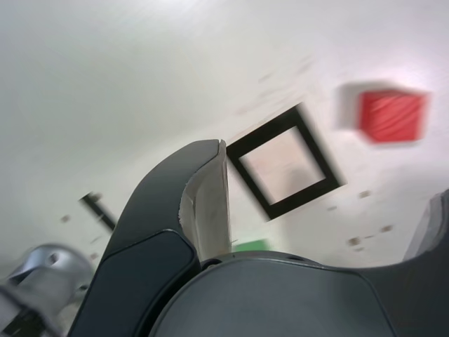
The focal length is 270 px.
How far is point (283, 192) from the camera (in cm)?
31.8
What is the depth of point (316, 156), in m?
0.30
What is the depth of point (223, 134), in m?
0.30
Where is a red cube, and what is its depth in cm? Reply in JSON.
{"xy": [391, 114], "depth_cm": 25.4}
